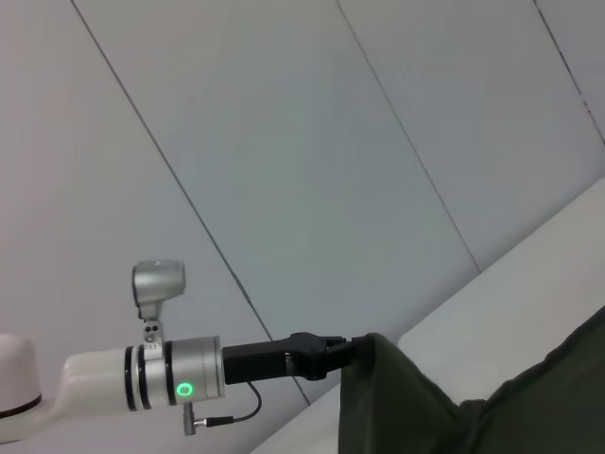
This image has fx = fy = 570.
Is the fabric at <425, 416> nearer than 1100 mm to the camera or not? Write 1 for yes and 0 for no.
1

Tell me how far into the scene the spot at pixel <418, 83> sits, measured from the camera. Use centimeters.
101 cm from the camera.

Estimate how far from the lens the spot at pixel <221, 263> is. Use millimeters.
It's about 866 mm away.

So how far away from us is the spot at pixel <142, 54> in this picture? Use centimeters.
About 84 cm from the camera.

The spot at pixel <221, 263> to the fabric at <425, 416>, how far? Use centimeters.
Roughly 41 cm.

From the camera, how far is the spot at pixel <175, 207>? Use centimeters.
Roughly 84 cm from the viewpoint.

